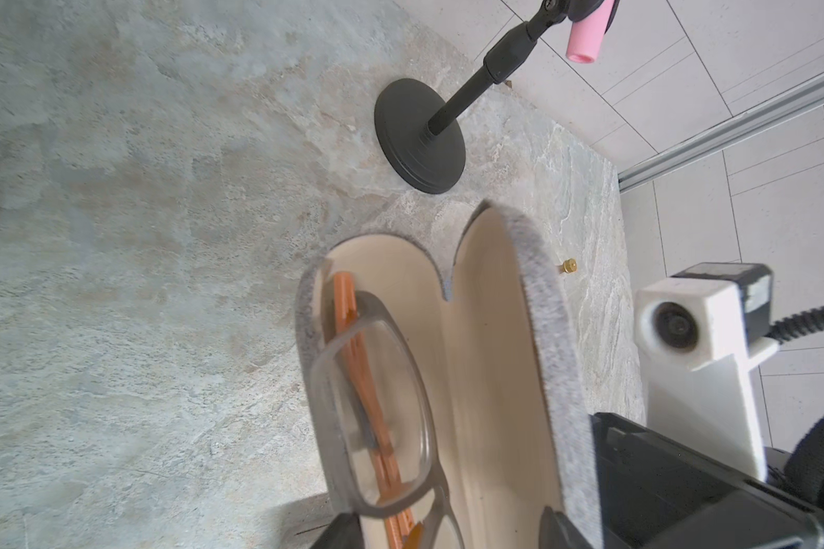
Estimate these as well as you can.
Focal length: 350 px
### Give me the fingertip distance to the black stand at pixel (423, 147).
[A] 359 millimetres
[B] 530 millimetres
A

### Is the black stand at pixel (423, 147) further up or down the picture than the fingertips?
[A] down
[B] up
B

